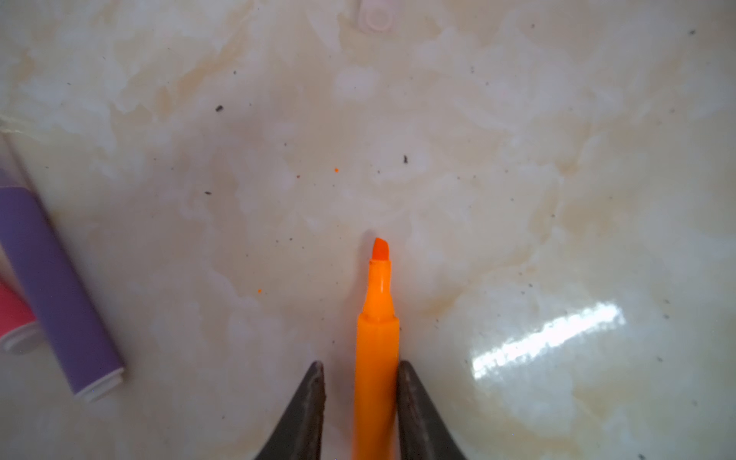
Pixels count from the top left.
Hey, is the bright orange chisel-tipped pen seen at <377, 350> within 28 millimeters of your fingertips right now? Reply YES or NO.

YES

